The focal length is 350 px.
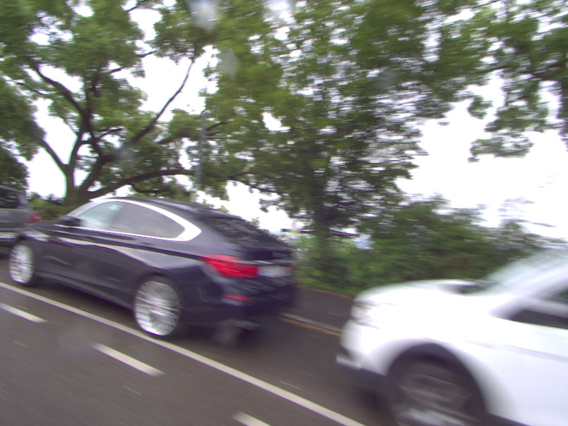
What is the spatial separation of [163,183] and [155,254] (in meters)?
15.3

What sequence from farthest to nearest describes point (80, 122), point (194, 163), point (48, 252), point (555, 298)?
point (80, 122)
point (194, 163)
point (48, 252)
point (555, 298)

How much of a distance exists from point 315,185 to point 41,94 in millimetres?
14613

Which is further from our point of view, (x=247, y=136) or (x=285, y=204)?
(x=285, y=204)

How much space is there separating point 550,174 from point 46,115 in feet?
66.5

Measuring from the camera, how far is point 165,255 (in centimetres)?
401

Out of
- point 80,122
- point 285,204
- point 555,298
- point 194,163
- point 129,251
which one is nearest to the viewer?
point 555,298

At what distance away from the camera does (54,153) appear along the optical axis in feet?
50.3

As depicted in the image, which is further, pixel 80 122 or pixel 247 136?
pixel 80 122

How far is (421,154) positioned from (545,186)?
3.45 metres

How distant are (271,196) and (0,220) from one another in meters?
11.8

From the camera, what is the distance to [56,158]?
604 inches

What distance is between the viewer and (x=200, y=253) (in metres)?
3.92

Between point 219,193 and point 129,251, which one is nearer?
point 129,251

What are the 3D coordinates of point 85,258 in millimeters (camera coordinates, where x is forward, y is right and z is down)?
(4690, -2609, 580)

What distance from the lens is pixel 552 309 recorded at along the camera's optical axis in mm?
1988

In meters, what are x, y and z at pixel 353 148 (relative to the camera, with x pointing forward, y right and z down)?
(8.29, 1.64, -1.47)

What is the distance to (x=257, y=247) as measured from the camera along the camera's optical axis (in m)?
4.14

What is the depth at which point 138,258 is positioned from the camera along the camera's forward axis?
4201mm

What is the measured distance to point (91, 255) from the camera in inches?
182

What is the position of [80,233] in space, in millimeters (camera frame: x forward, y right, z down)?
(4926, -2806, 271)

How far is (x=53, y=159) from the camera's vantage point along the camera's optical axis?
50.1 feet

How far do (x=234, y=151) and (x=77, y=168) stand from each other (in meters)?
13.8
